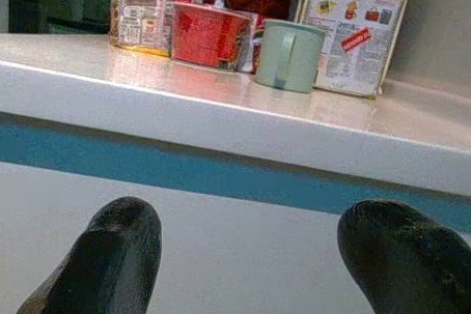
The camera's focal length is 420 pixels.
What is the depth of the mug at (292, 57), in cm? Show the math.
Real size ≈ 7.5 cm
Edge pixels: (261, 50), (318, 63)
Size in the image = √((318 − 261)² + (63 − 50)²) = 58 px
Distance = focal length × real size / size in the image = 420 × 7.5 / 58 = 54.3 cm
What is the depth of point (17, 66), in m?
0.292
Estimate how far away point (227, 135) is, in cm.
31.3
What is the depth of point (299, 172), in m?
0.338
